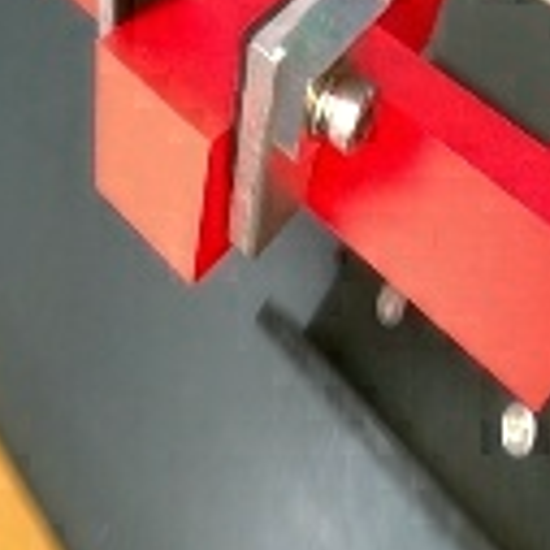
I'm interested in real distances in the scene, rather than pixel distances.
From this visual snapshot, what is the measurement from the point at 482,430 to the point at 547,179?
107 mm

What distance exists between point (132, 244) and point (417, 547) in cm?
15.1

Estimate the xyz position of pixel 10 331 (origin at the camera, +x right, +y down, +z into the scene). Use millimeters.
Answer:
(-129, 21, 317)

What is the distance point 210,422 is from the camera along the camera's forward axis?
0.277m

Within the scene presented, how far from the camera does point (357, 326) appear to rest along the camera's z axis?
26.0cm

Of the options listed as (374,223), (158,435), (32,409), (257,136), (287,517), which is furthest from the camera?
(32,409)

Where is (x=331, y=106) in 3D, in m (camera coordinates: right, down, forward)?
(0.010, -0.023, 0.128)

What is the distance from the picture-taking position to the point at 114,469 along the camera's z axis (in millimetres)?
286

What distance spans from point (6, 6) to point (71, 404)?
17.5cm

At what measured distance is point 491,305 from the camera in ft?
0.495

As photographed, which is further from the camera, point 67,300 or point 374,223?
point 67,300

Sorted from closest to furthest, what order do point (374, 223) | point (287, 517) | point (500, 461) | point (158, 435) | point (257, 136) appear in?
point (257, 136)
point (374, 223)
point (500, 461)
point (287, 517)
point (158, 435)

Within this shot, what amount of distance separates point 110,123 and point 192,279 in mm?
32

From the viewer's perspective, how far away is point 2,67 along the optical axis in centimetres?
34.9

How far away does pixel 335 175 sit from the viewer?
161 millimetres

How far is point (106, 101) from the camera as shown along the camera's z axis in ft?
0.486

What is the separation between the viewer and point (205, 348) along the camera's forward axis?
28.3 cm

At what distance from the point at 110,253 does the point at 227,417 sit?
82 millimetres

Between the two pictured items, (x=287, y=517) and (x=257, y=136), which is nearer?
(x=257, y=136)

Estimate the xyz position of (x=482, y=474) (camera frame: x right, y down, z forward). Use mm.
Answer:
(67, 50, 238)

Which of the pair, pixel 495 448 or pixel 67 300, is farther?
pixel 67 300

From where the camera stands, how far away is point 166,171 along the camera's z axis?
143 millimetres

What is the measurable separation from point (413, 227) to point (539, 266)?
0.083 ft
